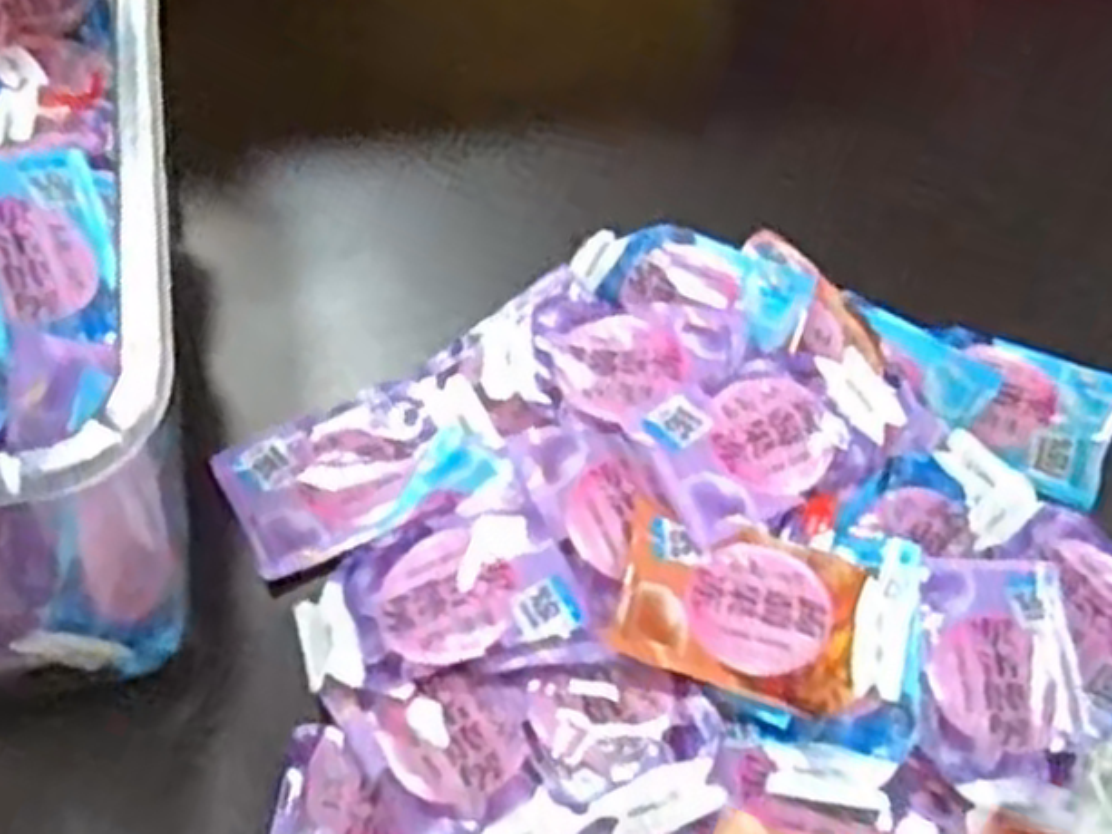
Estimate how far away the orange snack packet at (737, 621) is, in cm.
36.8
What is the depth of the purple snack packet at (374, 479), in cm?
40.4
